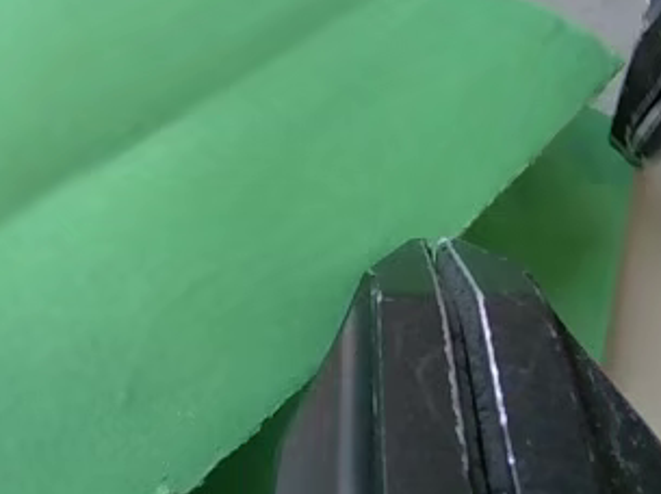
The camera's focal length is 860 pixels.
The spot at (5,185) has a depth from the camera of 11 cm.
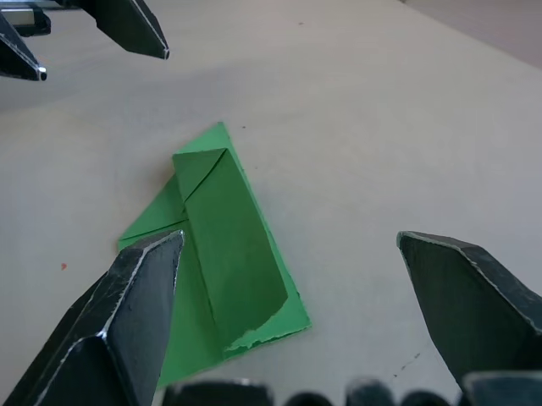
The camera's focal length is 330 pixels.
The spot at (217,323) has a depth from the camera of 14 cm.
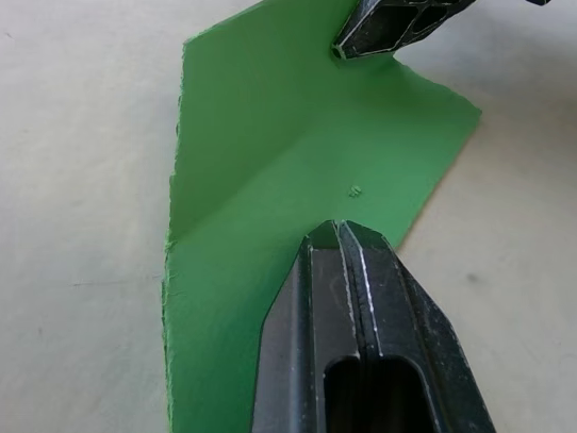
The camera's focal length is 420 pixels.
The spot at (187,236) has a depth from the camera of 9 cm.
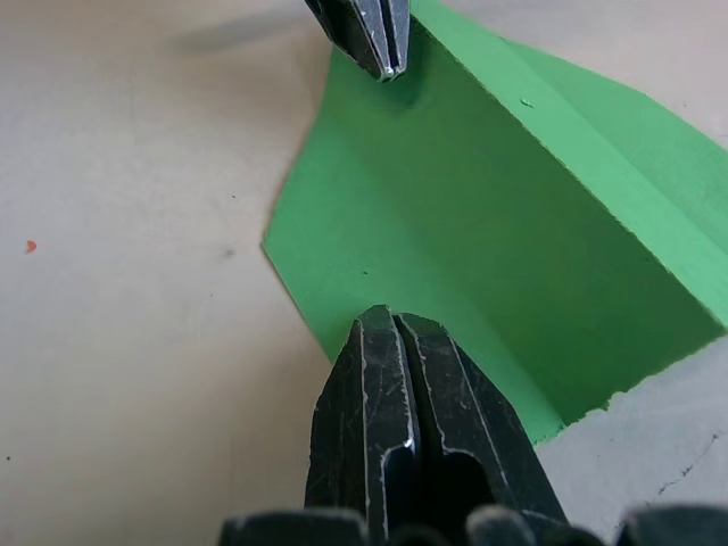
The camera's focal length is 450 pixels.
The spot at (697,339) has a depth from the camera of 7 cm.
